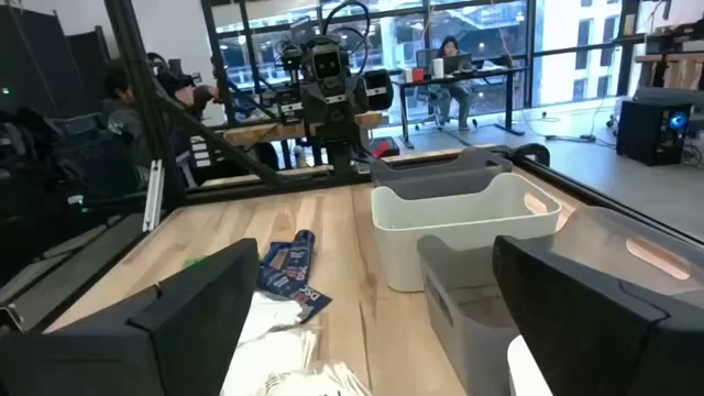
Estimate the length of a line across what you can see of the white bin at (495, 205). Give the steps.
Physical size ≈ 17.9 cm
Edge pixels: (377, 241), (556, 222)
Apparent size = √((556 - 377)² + (241 - 222)²) = 180 px
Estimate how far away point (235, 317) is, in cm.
9.0
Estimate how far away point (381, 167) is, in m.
0.621
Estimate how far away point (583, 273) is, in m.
0.082
